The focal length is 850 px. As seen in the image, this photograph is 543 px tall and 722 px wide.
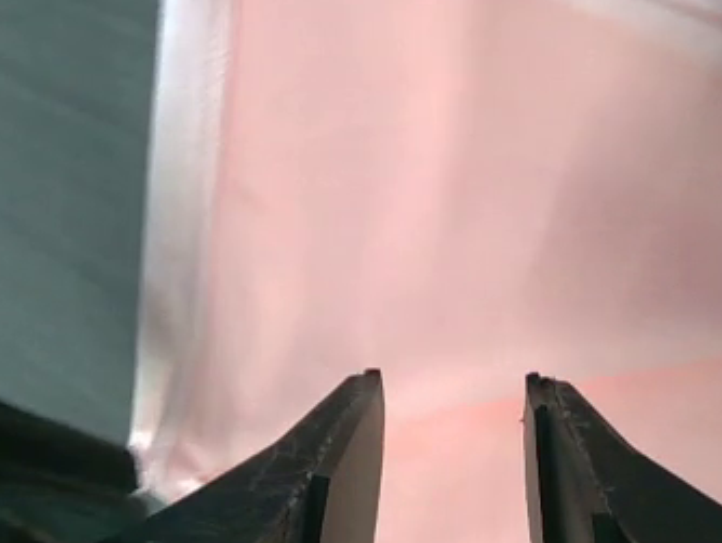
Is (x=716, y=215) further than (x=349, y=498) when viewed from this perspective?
Yes

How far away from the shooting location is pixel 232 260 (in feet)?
0.909

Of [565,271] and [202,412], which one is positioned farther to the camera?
[202,412]

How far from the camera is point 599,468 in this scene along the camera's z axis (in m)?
0.095

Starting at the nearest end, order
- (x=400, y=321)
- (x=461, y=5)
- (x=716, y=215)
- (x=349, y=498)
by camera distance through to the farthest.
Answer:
(x=349, y=498), (x=716, y=215), (x=461, y=5), (x=400, y=321)

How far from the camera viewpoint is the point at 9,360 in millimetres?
395

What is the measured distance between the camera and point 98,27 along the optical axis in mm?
287

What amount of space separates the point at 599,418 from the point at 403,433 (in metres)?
0.139

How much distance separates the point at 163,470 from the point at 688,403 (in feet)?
0.684

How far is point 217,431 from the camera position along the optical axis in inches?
12.23

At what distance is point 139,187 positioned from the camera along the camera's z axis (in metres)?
0.298

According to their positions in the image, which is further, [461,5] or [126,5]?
[126,5]

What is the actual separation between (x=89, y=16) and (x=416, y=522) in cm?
19.2

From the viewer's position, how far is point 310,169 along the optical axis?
245 millimetres

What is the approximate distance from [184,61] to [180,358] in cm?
10.6

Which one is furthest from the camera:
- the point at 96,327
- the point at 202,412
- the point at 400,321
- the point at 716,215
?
the point at 96,327

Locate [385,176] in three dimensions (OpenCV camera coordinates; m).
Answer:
(0.007, -0.025, 0.229)

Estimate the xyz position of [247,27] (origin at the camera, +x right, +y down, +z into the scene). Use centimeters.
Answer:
(-3.1, -6.8, 24.5)

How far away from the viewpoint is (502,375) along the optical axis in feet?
0.732

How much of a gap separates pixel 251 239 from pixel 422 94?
0.081m

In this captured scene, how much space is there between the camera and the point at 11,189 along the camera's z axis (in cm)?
35.0

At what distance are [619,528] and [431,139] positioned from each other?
150 millimetres

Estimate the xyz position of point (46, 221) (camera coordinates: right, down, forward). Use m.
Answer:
(-0.119, -0.019, 0.341)
